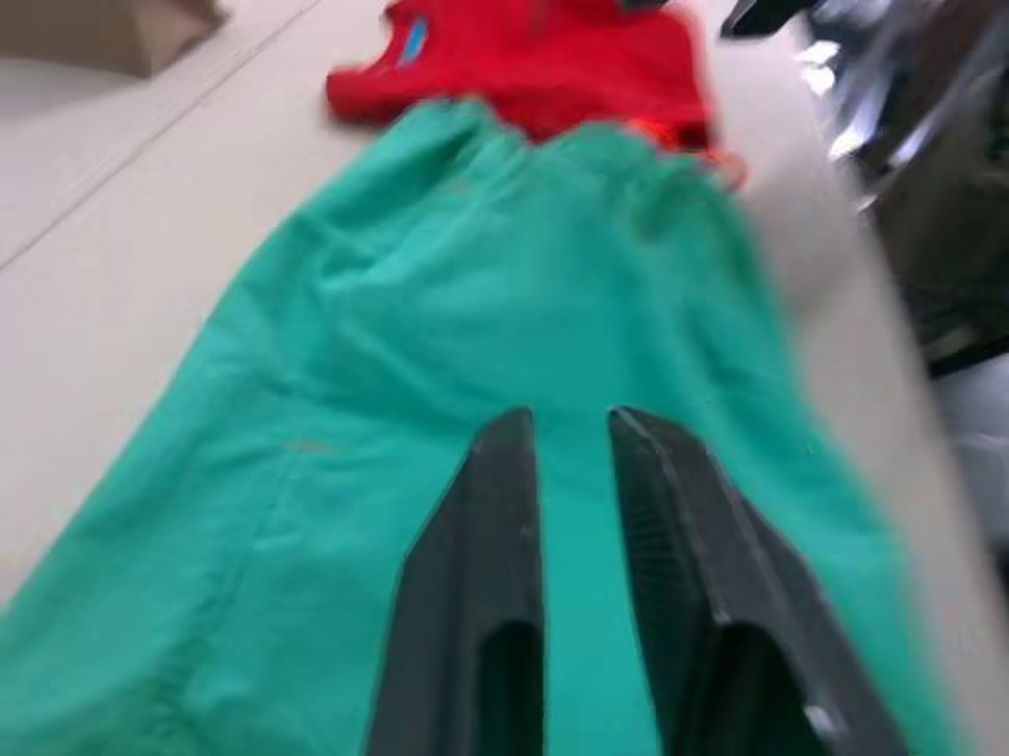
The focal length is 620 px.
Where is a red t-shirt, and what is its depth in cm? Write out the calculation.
Position in the image: (558, 63)
Edge pixels: (380, 59), (696, 77)
Apparent size = √((696 - 380)² + (77 - 59)²) = 317 px
Physical size ≈ 20.2 cm
Depth = focal length × physical size / apparent size = 620 × 20.2 / 317 = 39.5 cm
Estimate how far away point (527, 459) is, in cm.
7.7
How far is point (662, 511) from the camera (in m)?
0.070
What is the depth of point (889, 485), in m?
0.203
